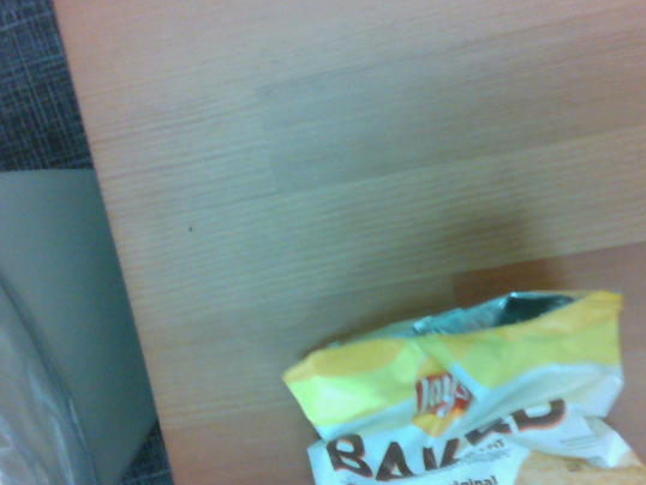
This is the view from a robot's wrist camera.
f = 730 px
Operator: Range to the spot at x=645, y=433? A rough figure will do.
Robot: Approximately 0.27 m
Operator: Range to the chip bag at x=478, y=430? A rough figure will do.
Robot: Approximately 0.25 m
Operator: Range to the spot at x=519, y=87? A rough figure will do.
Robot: Approximately 0.25 m
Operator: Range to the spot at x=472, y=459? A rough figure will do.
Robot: Approximately 0.26 m
